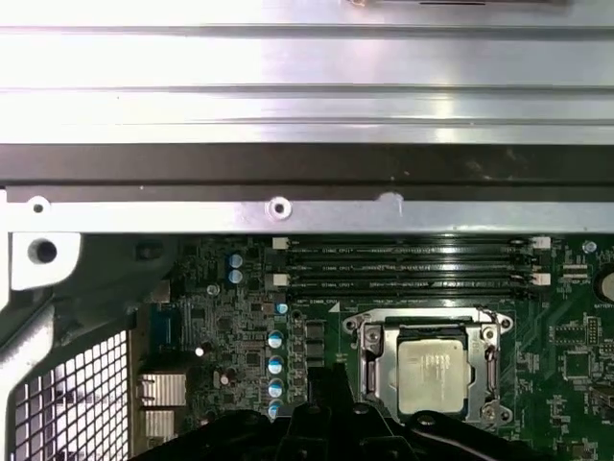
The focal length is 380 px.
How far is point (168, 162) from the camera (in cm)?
7.9
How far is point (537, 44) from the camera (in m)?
0.252
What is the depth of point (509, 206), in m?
0.079
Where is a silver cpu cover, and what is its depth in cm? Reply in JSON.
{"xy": [427, 359], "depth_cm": 22.0}
